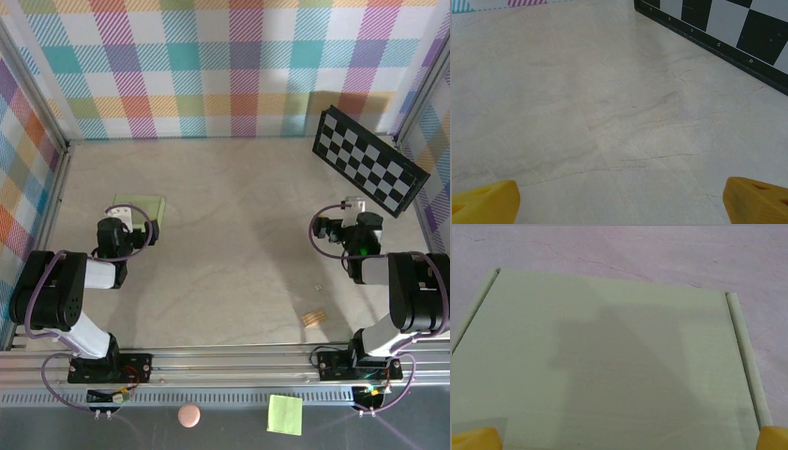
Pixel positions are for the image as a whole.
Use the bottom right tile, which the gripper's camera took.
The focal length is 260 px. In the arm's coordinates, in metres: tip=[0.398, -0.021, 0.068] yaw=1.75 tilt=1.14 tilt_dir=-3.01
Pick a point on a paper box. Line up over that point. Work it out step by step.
Paper box: pixel (597, 376)
Where the gripper would land: (626, 449)
Error right in the image ≈ -0.013 m
Error up in the image ≈ 0.031 m
Image right, in the arm's axes = (cos(yaw), sin(yaw)) = (cos(1.75), sin(1.75)) = (-0.178, 0.984)
Image up, in the arm's axes = (-sin(yaw), cos(yaw)) = (-0.984, -0.178)
Move = error right × image right + error up × image up = -0.013 × (-0.178, 0.984) + 0.031 × (-0.984, -0.178) = (-0.028, -0.018) m
New position = tip + move = (0.398, -0.021) + (-0.028, -0.018) = (0.370, -0.039) m
Length of the move = √((-0.028)² + (-0.018)²) = 0.033 m
Lined up already (within 0.02 m)? 0.033 ≥ 0.02, so no
